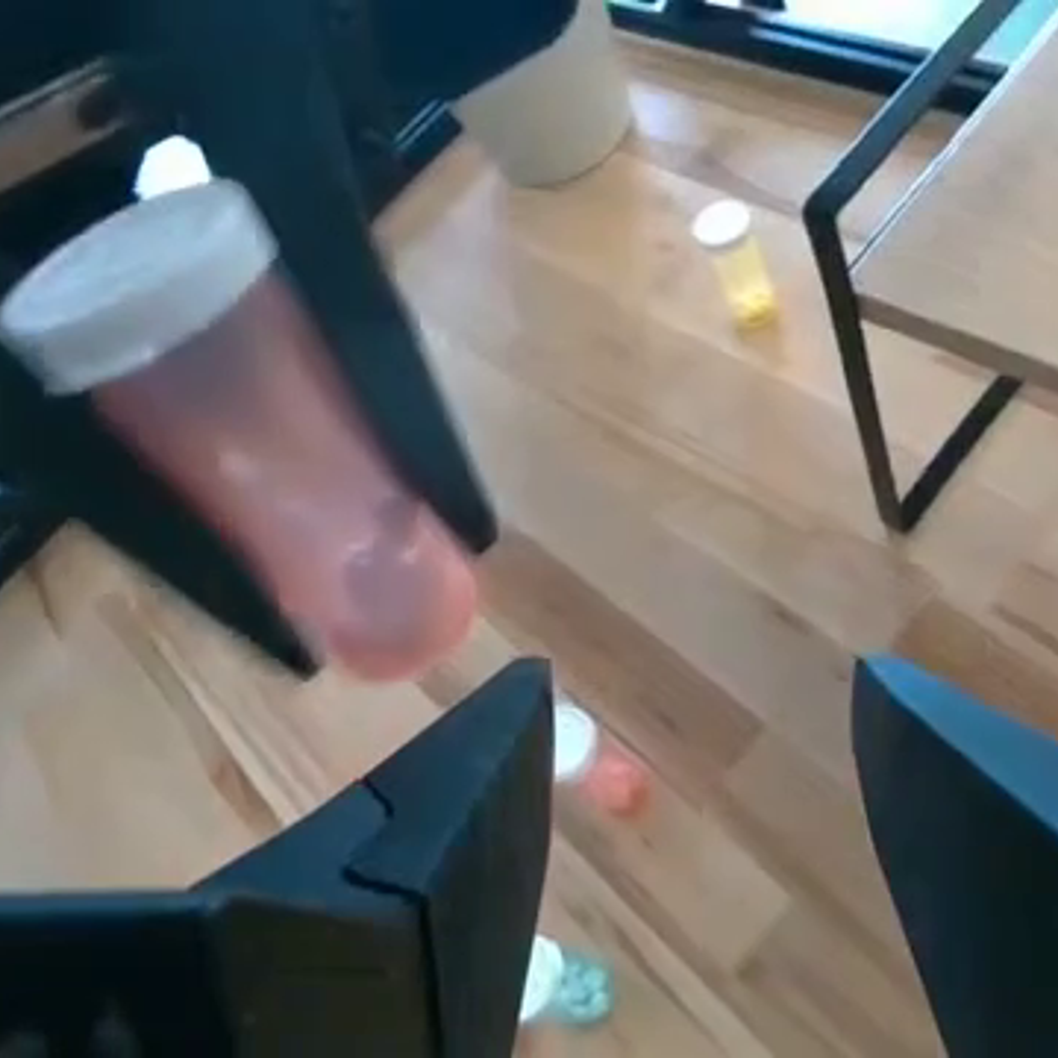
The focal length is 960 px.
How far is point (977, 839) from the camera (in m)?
0.08
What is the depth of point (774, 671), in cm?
38.9
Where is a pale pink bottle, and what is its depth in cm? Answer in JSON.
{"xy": [154, 321], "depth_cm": 10.2}
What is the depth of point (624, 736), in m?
0.40
